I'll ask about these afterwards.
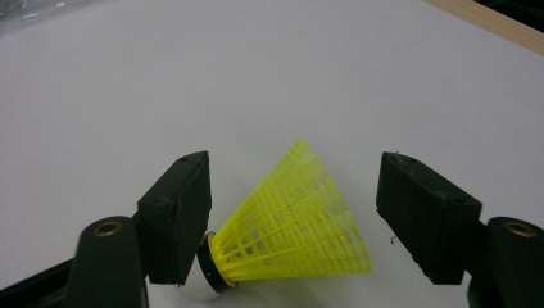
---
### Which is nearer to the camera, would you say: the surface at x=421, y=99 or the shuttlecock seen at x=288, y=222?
shuttlecock seen at x=288, y=222

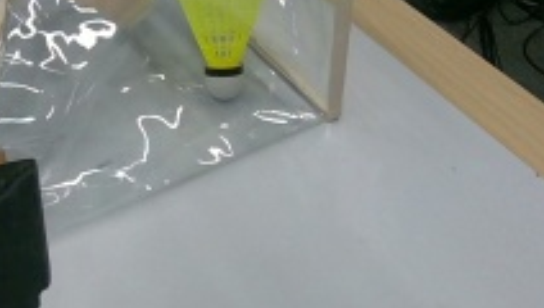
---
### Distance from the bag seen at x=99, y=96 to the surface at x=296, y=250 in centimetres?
17.5

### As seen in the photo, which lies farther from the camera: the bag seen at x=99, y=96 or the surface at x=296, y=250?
bag seen at x=99, y=96

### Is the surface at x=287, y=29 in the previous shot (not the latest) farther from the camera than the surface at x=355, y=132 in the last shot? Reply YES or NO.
NO

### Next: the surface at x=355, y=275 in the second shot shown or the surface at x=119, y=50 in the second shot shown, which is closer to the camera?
surface at x=355, y=275 in the second shot shown

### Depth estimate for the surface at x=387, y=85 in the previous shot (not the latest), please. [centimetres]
21.3

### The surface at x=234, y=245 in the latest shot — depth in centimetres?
31.6

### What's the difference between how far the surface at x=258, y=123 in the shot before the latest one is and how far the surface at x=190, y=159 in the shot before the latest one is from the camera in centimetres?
9.6

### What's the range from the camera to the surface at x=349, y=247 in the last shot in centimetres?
32.3

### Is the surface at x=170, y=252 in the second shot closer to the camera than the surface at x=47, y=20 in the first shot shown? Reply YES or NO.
NO

